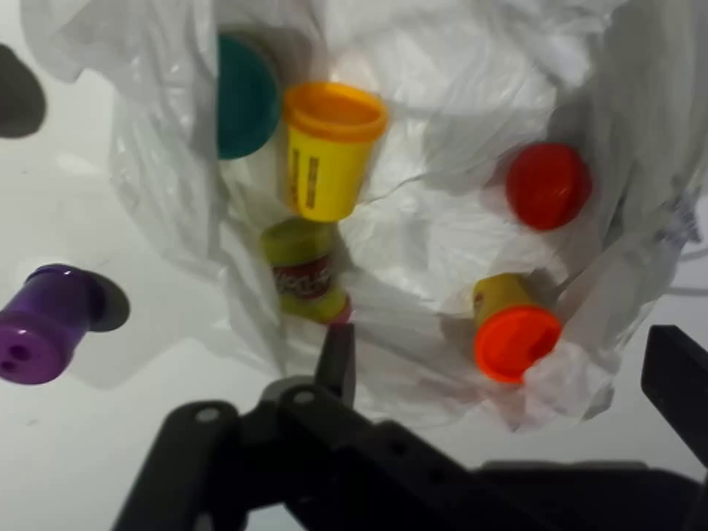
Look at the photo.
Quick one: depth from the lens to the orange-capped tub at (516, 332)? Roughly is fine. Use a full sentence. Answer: The estimated depth of the orange-capped tub at (516, 332) from the camera is 30 centimeters.
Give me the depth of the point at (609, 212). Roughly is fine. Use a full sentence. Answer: As far as I can tell, the point at (609, 212) is 29 centimeters from the camera.
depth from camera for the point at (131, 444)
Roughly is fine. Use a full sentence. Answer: From where the picture was taken, the point at (131, 444) is about 43 centimeters away.
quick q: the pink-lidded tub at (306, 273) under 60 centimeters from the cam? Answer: yes
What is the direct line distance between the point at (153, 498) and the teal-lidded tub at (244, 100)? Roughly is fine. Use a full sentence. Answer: Measured point to point, the point at (153, 498) and the teal-lidded tub at (244, 100) are 18 centimeters apart.
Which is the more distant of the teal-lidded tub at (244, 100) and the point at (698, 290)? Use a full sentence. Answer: Comparing how far the teal-lidded tub at (244, 100) and the point at (698, 290) are from the camera, the farther is the point at (698, 290).
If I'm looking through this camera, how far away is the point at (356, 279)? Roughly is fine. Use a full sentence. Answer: Looking through the camera, the point at (356, 279) is about 34 centimeters away.
